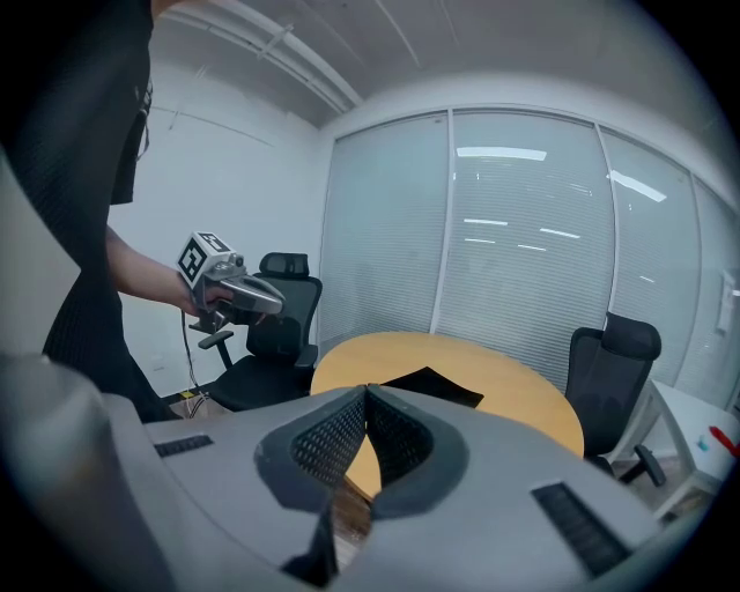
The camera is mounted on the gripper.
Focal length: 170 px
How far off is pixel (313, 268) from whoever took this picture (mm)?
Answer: Roughly 1536mm from the viewpoint.
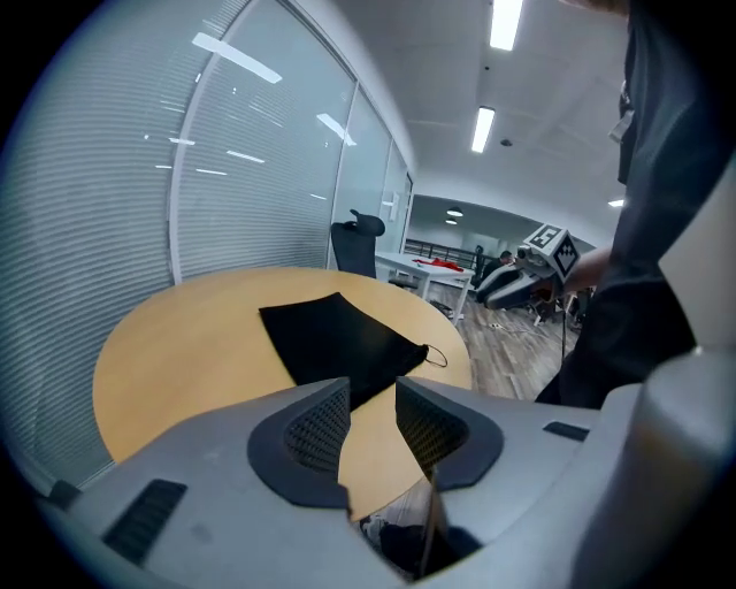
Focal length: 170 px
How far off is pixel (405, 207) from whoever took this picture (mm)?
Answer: Roughly 3516mm from the viewpoint.
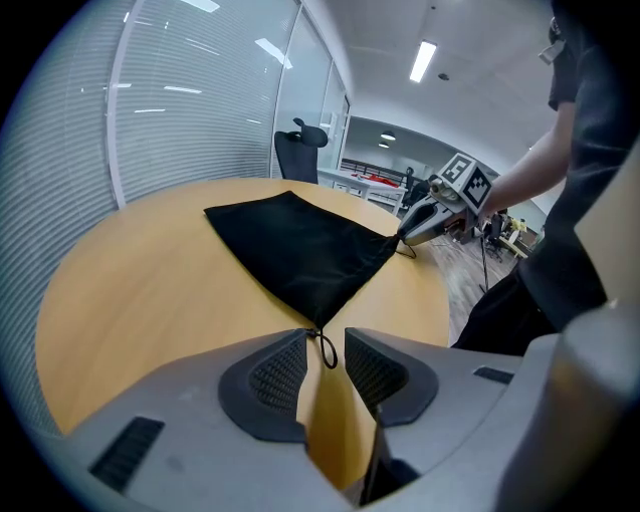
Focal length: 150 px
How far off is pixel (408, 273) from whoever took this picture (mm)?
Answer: Roughly 210mm from the viewpoint.
